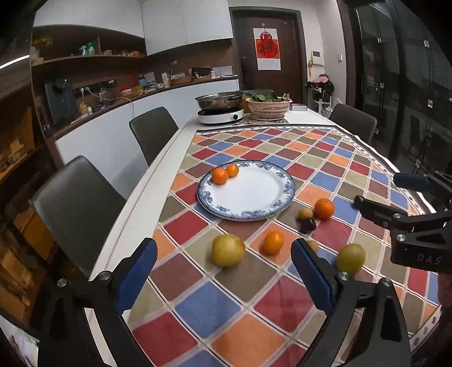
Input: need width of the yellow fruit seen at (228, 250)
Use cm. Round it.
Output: Around 5cm
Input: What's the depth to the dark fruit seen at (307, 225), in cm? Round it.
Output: Around 26cm
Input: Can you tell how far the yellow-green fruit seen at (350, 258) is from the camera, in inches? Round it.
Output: Around 7in
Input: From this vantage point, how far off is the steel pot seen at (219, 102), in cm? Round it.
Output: Around 76cm
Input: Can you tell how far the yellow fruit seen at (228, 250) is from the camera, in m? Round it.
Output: Around 0.22m
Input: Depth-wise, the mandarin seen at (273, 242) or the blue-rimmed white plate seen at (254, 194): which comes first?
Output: The mandarin
